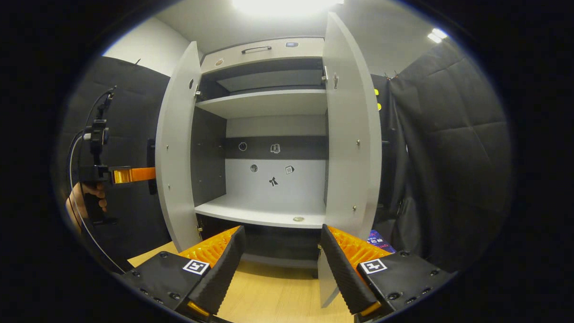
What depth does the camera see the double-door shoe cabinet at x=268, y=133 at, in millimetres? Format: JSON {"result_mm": 735}
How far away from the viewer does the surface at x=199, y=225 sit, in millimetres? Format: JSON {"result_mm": 463}
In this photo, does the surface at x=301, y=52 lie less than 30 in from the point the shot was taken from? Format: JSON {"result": true}
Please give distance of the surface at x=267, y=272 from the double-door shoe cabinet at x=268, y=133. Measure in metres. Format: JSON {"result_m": 0.722}
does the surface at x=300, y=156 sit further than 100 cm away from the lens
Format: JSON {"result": false}
